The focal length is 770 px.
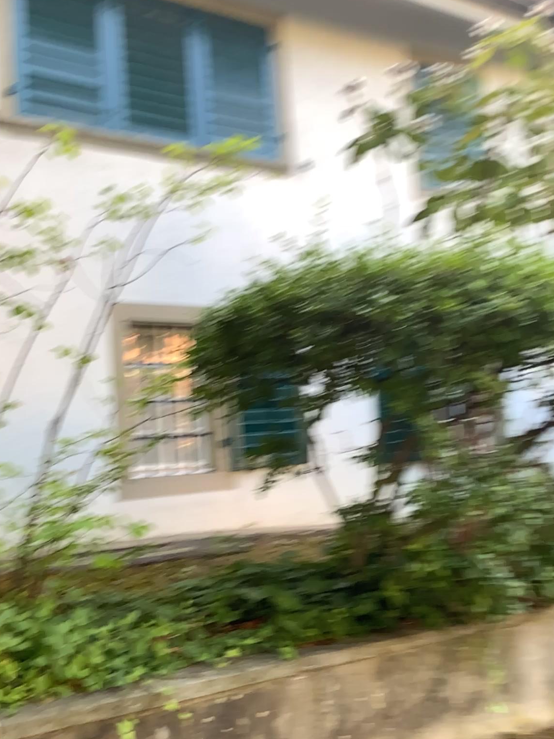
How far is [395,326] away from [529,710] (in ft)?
6.42

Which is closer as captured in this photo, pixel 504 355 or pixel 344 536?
pixel 504 355

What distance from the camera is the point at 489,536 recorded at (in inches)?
111

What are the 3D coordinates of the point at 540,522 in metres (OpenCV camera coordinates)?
(1.00, 0.58, 2.88)

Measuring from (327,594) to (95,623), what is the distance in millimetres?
952

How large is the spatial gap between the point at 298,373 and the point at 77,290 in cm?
97

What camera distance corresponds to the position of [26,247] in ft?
8.60

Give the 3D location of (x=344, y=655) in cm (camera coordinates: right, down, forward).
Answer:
(26, 107, 285)

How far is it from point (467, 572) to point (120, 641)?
126cm

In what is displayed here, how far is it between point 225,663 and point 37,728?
673 millimetres

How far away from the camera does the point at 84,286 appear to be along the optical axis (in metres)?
3.11

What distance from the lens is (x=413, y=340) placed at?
2534 millimetres

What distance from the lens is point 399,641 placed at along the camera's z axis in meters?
3.00

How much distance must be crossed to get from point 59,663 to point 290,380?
125 centimetres

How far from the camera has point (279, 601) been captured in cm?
310

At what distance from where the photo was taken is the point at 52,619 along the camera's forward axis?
2.73 m

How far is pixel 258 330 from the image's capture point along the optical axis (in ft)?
9.25

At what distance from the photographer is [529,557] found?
9.46 ft

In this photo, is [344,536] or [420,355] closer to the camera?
[420,355]

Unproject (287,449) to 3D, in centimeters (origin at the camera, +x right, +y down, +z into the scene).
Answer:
(5, 36, 346)
